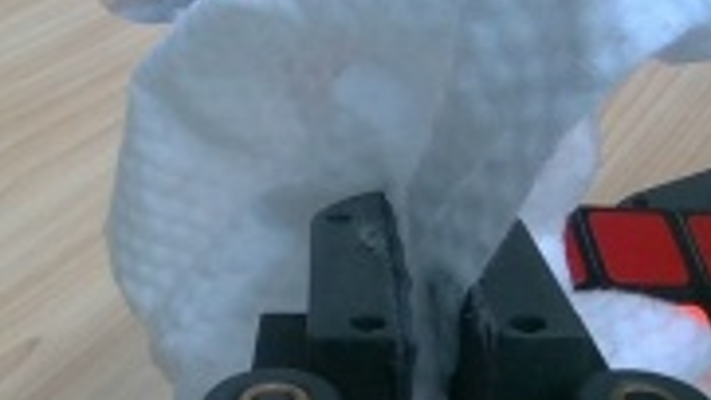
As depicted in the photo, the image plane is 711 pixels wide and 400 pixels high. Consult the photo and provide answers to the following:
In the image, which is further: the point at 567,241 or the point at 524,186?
the point at 567,241

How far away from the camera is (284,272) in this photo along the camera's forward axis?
112 millimetres

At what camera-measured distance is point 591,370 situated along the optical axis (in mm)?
76

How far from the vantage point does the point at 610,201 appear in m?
0.31

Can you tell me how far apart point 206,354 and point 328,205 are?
0.03 m

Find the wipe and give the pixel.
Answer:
(422, 64)

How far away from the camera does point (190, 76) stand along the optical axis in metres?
0.11

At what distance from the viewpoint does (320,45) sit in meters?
0.10

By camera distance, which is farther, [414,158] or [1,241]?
[1,241]

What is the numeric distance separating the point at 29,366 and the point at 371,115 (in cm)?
18.1

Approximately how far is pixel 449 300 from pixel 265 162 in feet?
0.11

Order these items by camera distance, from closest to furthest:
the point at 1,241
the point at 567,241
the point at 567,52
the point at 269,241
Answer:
1. the point at 567,52
2. the point at 269,241
3. the point at 567,241
4. the point at 1,241

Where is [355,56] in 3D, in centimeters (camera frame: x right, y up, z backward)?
(0.0, 1.6, -9.6)

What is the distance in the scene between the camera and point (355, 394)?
0.08m

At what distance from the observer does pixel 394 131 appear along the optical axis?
0.10m

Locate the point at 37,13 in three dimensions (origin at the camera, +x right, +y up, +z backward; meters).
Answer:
(-0.128, 0.075, -0.343)

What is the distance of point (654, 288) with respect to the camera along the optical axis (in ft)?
0.45

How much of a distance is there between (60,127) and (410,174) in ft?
0.77
